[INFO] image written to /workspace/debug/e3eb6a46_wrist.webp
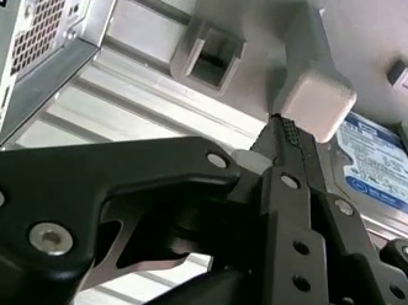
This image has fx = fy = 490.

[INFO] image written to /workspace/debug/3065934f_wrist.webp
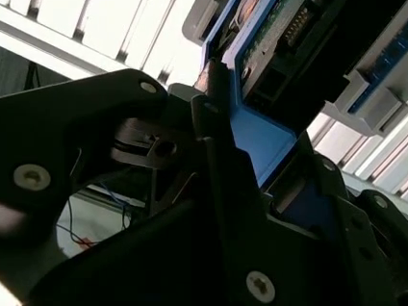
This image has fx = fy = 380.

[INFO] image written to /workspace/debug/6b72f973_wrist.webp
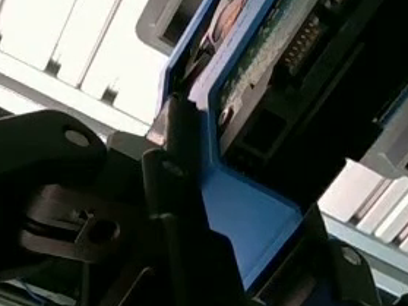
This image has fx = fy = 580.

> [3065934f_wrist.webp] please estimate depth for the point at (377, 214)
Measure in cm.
Around 11.3 centimeters
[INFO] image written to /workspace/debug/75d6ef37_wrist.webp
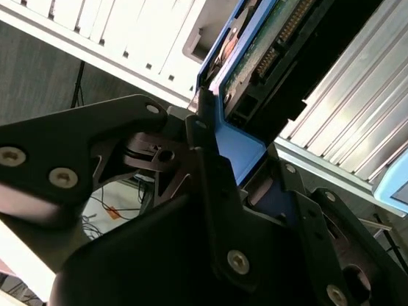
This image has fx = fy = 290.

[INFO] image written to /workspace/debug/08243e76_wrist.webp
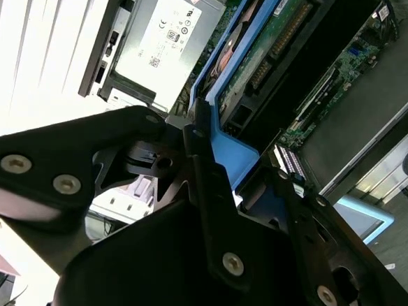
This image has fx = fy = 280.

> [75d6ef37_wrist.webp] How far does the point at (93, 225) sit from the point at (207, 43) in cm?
Around 146.6 centimeters
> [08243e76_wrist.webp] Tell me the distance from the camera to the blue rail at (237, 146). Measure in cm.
Around 12.7 centimeters
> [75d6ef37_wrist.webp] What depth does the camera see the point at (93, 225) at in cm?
Around 163.7 centimeters
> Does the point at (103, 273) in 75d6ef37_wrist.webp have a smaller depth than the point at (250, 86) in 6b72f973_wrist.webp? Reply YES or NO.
YES
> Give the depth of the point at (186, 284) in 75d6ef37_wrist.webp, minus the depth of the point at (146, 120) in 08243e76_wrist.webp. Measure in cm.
-4.2 centimeters
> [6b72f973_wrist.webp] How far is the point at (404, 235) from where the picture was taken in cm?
Around 43.2 centimeters
